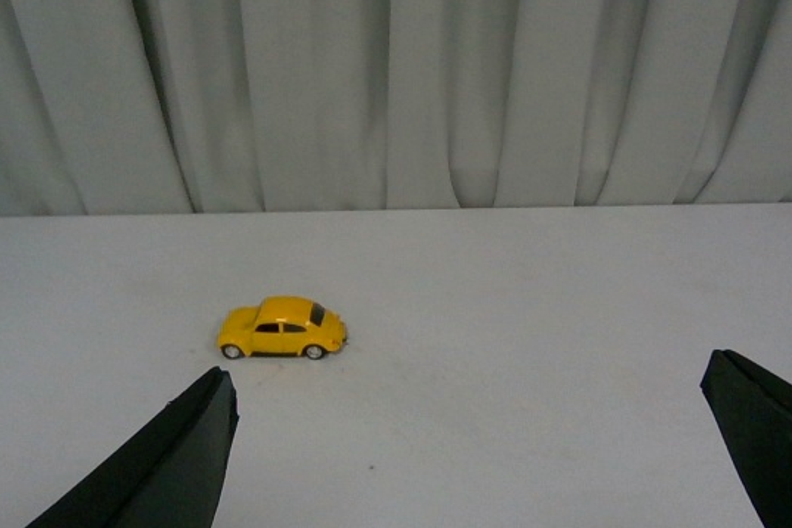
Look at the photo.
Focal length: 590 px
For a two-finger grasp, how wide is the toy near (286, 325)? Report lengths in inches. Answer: Looks like 1.8 inches.
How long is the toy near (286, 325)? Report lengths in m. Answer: 0.099 metres.
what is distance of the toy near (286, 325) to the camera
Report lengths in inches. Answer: Approximately 17.9 inches.
